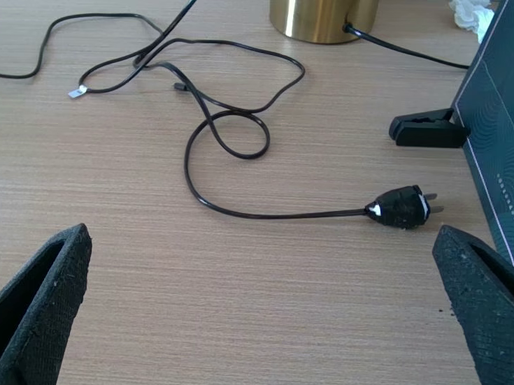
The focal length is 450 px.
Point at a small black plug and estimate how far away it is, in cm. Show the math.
Location: (401, 210)
Endpoints: (397, 189), (410, 228)
Size in the image = √((410 − 397)² + (228 − 189)²) = 41 px
True size ≈ 3.1 cm
Depth = focal length × true size / size in the image = 450 × 3.1 / 41 = 34.0 cm
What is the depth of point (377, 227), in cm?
34.7
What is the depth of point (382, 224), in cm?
34.8
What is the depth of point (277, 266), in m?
0.324
